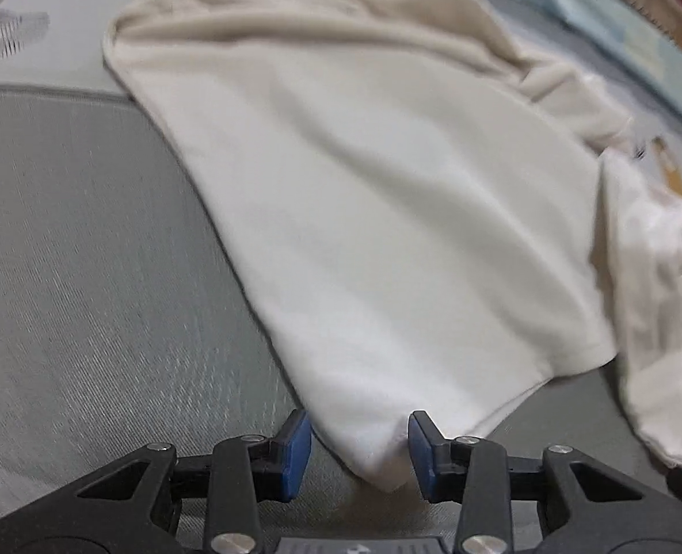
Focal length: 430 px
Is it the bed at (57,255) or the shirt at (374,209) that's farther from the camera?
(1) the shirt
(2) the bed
(1) the shirt

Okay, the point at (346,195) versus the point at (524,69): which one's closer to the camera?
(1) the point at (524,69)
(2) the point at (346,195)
(2) the point at (346,195)

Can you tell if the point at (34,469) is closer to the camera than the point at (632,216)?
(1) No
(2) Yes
(2) Yes

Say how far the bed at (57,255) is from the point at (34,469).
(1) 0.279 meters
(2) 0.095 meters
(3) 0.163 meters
(2) 0.095 meters

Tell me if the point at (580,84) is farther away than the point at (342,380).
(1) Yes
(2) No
(1) Yes

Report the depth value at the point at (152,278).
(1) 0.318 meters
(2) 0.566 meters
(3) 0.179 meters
(3) 0.179 meters

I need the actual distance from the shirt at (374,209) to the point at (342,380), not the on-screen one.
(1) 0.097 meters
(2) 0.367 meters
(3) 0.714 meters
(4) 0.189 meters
(1) 0.097 meters

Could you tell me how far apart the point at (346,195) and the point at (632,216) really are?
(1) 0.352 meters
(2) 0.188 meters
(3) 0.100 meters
(2) 0.188 meters

